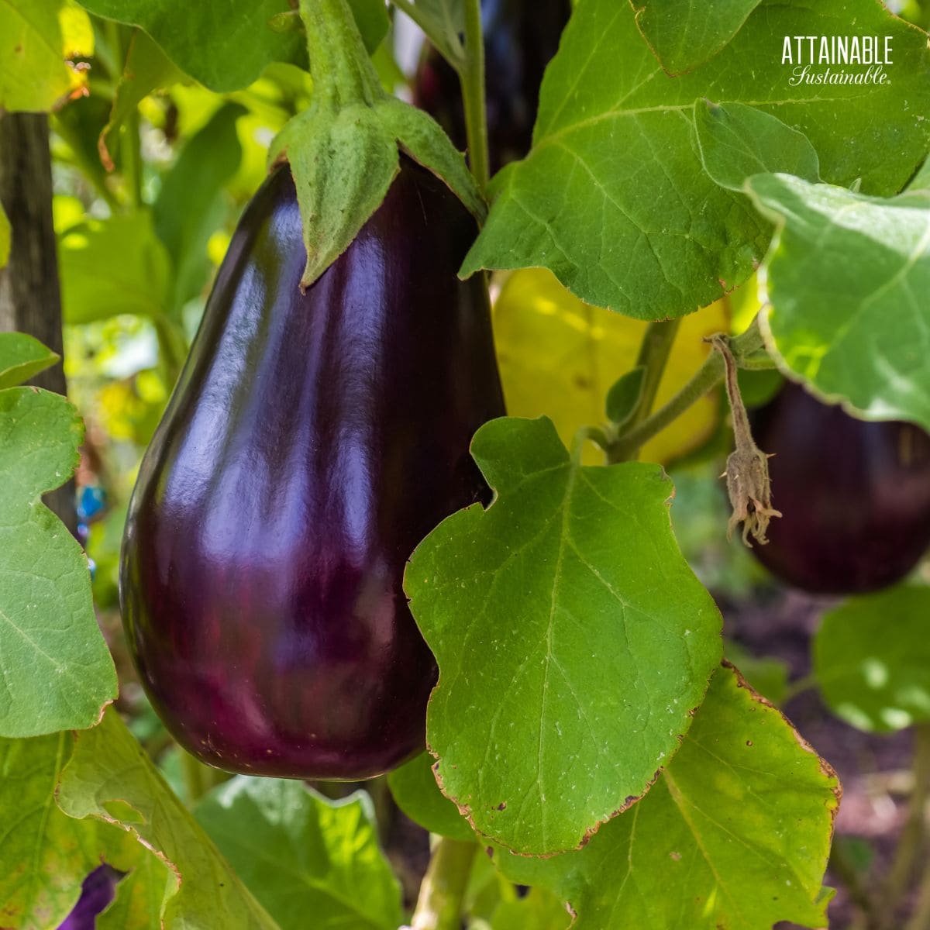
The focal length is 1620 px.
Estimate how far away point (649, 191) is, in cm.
42.2
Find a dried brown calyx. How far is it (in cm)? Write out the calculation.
Pixel: (745, 464)
Opposite edges: (725, 335), (759, 544)
Size in the image = √((759 − 725)² + (544 − 335)²) = 212 px
Real size ≈ 5.5 cm
Distance = focal length × real size / size in the image = 1620 × 5.5 / 212 = 42.0 cm
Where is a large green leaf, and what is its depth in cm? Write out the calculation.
Pixel: (558, 641)
Opposite edges: (550, 421), (550, 849)
Size in the image = 849 − 421 = 428 px
Real size ≈ 10.9 cm
Distance = focal length × real size / size in the image = 1620 × 10.9 / 428 = 41.3 cm
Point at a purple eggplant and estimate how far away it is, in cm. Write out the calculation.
Pixel: (311, 487)
Opposite edges: (241, 770), (404, 156)
Size in the image = √((404 − 241)² + (770 − 156)²) = 635 px
Real size ≈ 16.6 cm
Distance = focal length × real size / size in the image = 1620 × 16.6 / 635 = 42.3 cm
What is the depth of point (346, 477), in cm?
41.5
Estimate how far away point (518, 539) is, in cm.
43.5
